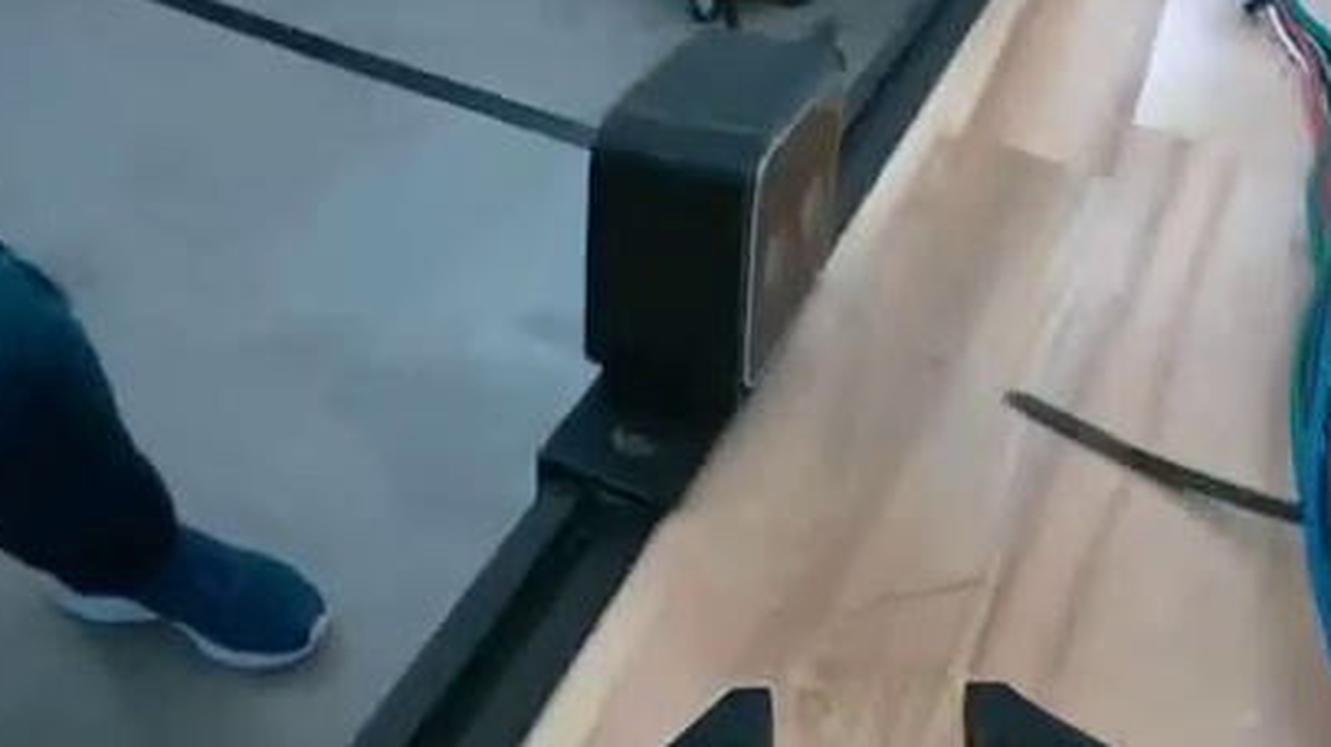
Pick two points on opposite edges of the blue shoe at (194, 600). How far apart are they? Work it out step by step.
Actual span ~ 8.9 cm
Endpoints: (184, 635), (215, 538)
Span in the image = sqrt((215 - 184)**2 + (635 - 538)**2) = 102 px
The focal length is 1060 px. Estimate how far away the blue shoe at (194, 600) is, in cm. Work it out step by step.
Depth = focal length * actual span / span in the image = 1060 * 8.9 / 102 = 92.5 cm
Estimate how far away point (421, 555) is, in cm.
106.6
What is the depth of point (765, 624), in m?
0.161
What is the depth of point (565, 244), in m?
1.424
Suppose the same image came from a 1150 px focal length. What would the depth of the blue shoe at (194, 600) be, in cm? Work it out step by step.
Depth = focal length * actual span / span in the image = 1150 * 8.9 / 102 = 100.3 cm
